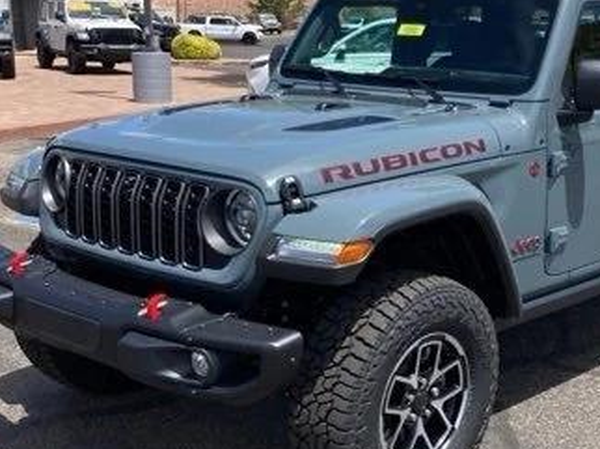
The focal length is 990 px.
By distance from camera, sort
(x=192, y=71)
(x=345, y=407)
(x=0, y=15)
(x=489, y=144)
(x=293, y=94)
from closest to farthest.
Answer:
1. (x=345, y=407)
2. (x=489, y=144)
3. (x=293, y=94)
4. (x=0, y=15)
5. (x=192, y=71)

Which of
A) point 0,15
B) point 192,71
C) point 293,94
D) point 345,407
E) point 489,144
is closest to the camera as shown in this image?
point 345,407

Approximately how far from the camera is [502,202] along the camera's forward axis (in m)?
3.55

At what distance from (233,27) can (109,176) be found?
170 ft

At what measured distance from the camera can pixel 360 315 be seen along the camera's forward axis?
3.07m

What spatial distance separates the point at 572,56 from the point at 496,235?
916mm

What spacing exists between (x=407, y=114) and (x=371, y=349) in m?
1.07

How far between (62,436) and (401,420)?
153 centimetres

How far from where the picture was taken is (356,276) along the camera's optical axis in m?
2.99

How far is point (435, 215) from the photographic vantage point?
3.16 m

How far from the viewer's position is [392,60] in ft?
14.0

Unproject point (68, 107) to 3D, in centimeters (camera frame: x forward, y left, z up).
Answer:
(1599, 359, 183)

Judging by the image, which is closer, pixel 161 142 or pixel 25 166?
pixel 161 142

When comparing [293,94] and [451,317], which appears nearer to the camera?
[451,317]

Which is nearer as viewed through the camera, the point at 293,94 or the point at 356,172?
the point at 356,172

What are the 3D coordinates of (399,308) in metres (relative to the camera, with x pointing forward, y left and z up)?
(3.08, -0.31, -0.26)

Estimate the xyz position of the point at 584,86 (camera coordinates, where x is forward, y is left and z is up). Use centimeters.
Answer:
(361, -106, 52)

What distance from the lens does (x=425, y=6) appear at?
4237 mm

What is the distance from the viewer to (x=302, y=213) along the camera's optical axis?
9.79 feet

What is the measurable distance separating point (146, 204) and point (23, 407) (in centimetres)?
149

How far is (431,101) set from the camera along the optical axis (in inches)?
154

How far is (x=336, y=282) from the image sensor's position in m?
2.87

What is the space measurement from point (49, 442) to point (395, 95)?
6.40 ft
